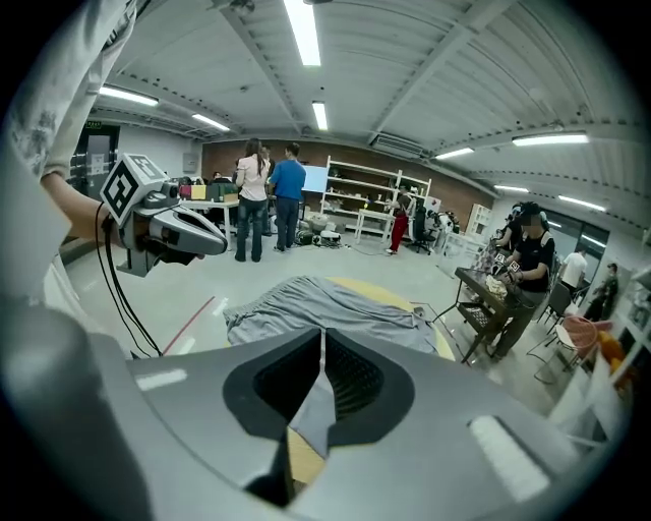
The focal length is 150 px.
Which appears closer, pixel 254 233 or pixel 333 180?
pixel 254 233

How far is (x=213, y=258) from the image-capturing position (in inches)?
76.29

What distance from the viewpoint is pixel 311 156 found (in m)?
4.094

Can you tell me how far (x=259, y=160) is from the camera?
1.646 meters

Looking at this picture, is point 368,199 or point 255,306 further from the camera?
point 368,199

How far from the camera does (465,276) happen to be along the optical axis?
40.89 inches

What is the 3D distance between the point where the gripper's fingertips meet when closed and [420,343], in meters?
0.406

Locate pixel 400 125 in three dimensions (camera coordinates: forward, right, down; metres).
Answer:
(2.637, 1.641, -2.893)

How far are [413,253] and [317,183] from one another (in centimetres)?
316.7

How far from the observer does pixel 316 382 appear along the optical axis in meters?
0.247

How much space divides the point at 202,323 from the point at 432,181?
6130 mm

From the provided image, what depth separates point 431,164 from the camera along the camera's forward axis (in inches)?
146.16

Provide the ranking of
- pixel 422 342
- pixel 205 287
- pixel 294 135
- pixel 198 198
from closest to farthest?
pixel 422 342 → pixel 205 287 → pixel 198 198 → pixel 294 135

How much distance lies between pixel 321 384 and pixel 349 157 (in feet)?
16.355

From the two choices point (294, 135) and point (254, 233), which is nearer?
point (254, 233)

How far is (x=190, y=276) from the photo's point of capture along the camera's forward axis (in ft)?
4.897

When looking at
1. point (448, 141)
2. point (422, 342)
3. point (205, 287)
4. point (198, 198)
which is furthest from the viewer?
point (448, 141)

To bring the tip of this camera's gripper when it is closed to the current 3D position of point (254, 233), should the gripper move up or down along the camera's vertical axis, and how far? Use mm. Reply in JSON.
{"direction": "up", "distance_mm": 335}

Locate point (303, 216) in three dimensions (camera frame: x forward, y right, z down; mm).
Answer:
(4560, -723, -1161)

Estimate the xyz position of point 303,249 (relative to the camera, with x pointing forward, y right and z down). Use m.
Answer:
(2.724, -0.426, -0.079)

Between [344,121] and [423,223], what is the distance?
3.308 m

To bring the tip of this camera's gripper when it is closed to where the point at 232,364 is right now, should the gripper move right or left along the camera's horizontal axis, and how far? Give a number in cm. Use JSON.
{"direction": "left", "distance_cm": 3.9}

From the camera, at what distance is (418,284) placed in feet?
7.119

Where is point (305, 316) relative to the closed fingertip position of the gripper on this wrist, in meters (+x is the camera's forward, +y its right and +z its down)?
(0.287, -0.051, 0.117)

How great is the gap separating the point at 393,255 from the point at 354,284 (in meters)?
2.889

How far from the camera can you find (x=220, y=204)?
189.3cm

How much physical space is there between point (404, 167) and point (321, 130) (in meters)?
2.680
